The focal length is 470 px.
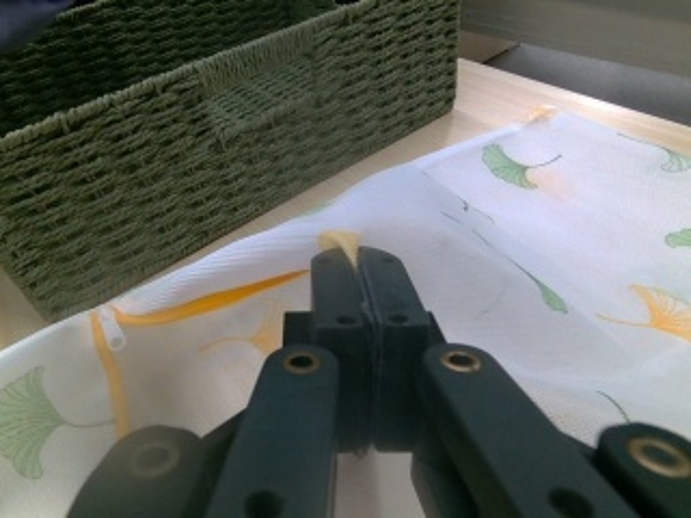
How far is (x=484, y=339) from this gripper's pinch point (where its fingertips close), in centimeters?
15.7

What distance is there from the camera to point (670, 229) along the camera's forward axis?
30.1 cm

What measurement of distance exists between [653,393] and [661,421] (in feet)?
0.047

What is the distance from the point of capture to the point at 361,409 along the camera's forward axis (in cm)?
8.2

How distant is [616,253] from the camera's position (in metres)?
0.291

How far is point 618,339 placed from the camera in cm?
24.8

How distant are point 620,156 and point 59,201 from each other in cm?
38.2

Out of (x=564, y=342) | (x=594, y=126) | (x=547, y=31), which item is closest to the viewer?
(x=564, y=342)

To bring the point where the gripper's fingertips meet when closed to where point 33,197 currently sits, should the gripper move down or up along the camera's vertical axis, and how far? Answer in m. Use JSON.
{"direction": "up", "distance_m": 0.041}

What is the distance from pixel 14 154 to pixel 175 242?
0.365 ft

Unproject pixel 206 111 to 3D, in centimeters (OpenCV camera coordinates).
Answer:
(-8.7, -9.2, 28.6)

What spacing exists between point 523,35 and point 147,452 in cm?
157.6

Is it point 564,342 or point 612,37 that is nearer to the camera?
point 564,342

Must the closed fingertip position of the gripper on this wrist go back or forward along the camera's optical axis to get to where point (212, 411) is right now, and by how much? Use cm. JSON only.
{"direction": "forward", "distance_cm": 9.0}

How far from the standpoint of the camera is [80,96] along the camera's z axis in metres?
0.454

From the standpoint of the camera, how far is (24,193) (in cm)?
24.3

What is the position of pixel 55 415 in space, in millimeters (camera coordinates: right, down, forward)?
(-108, 58, 166)

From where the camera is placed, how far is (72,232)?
0.268 m

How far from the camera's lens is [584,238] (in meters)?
0.304

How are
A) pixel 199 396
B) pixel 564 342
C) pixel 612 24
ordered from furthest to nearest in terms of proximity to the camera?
pixel 612 24 → pixel 564 342 → pixel 199 396

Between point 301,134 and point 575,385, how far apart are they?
233mm

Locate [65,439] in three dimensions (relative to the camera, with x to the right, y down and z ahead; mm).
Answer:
(-105, 67, 167)

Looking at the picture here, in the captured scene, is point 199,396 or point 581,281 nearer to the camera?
point 199,396

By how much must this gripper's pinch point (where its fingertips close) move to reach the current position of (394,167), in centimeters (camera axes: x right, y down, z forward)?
(3.7, -7.8, 25.9)

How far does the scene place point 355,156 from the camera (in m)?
0.385

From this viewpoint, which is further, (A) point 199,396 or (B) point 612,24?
(B) point 612,24

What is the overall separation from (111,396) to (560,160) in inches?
13.32
